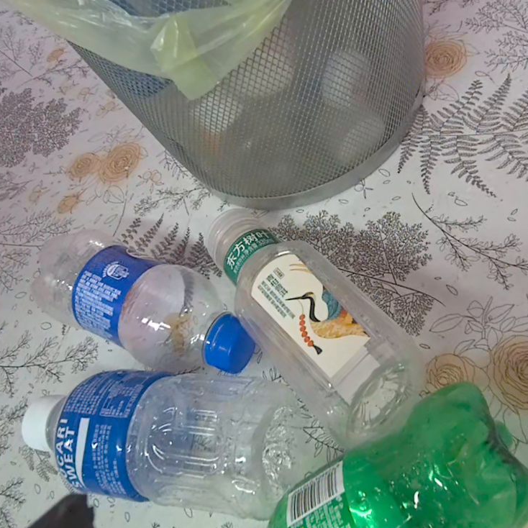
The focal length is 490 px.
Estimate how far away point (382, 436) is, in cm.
22.2
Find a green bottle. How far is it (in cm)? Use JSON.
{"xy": [430, 494], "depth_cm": 19.3}
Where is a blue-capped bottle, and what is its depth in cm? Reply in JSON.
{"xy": [157, 308], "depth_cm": 28.6}
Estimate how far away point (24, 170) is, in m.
0.469
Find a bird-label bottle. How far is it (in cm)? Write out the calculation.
Location: (348, 362)
Edge pixels: (269, 356), (352, 282)
Span in pixels = sqrt((352 - 269)^2 + (356 - 282)^2) = 111 px
True span ≈ 5.5 cm
Depth = focal length * true span / span in pixels = 490 * 5.5 / 111 = 24.3 cm
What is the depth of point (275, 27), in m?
0.236
